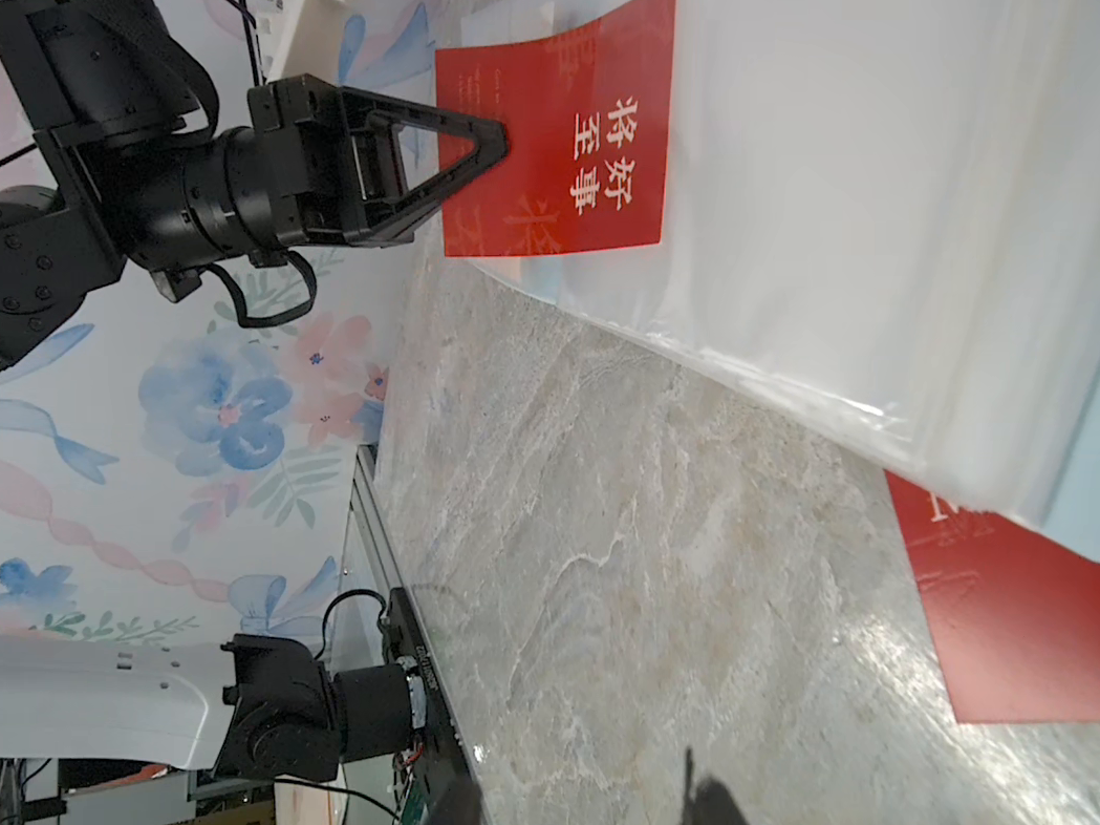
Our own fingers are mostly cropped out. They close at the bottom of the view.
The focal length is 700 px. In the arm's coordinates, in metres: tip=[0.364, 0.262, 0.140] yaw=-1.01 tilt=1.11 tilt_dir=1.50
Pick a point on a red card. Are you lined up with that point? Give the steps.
Red card: at (574, 88)
Where the gripper would land if it went straight down: (1077, 683)
Error right in the picture ≈ -0.186 m
Error up in the picture ≈ 0.212 m
Picture right, in the arm's axes = (cos(yaw), sin(yaw)) = (cos(-1.01), sin(-1.01)) = (0.532, -0.847)
Picture up, in the arm's axes = (-sin(yaw), cos(yaw)) = (0.847, 0.532)
Move = error right * picture right + error up * picture up = -0.186 * (0.532, -0.847) + 0.212 * (0.847, 0.532) = (0.081, 0.270) m
Goal = tip + move = (0.364, 0.262) + (0.081, 0.270) = (0.445, 0.532) m
Distance to move = sqrt(0.081^2 + 0.270^2) = 0.282 m
Lined up (within 0.02 m)? 0.282 >= 0.02, so no
